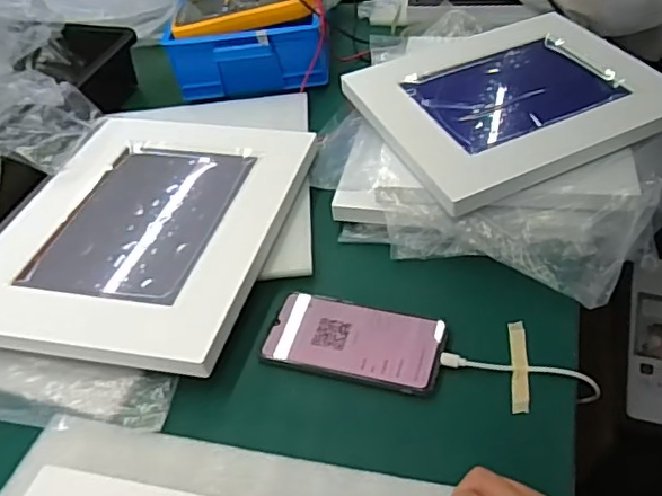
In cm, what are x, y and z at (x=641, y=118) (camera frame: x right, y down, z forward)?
(30.9, -12.8, 59.7)

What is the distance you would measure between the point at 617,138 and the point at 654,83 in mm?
88

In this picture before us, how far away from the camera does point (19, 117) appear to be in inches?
27.91

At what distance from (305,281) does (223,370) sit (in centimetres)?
10.9

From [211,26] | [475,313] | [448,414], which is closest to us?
[448,414]

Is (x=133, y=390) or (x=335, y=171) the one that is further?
(x=335, y=171)

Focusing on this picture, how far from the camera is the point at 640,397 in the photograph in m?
0.87

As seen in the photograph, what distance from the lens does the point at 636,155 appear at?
588 mm

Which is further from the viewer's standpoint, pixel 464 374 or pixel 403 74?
pixel 403 74

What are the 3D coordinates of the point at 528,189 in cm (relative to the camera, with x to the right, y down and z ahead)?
(18.3, -5.4, 57.0)

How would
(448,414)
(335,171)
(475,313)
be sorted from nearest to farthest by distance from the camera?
(448,414)
(475,313)
(335,171)

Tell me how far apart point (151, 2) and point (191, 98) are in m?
0.35

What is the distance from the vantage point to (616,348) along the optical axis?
0.83 m

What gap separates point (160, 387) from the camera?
0.53m

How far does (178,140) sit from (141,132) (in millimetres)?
46

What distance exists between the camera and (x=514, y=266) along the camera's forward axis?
1.814 ft

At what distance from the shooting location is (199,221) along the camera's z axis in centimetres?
61.8

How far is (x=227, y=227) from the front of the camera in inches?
23.95

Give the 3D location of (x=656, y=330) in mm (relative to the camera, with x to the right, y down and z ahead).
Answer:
(512, 131, 956)

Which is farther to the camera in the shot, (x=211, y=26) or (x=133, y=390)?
(x=211, y=26)

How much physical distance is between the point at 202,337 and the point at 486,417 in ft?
0.75

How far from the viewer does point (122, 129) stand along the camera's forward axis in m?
0.74

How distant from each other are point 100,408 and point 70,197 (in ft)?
0.77
